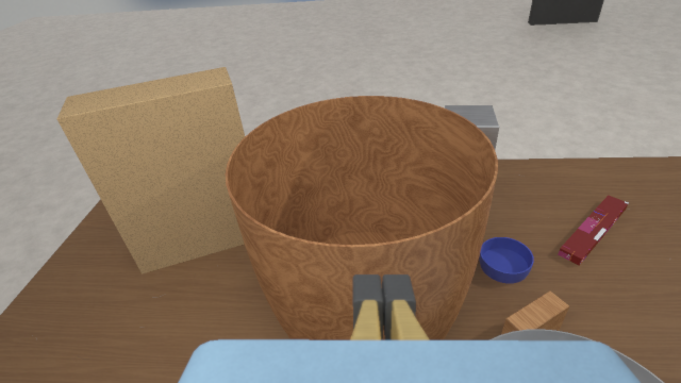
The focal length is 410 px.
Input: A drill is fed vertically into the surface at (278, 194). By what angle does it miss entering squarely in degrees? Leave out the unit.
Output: 87
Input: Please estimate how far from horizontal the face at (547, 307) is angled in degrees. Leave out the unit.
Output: 0
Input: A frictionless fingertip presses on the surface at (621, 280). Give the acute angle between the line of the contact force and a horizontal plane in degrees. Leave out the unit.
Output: 90
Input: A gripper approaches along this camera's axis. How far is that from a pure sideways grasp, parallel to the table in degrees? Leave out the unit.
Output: 37
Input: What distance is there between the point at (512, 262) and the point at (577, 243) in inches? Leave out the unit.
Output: 3.2
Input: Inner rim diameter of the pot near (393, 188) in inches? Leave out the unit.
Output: 8.8
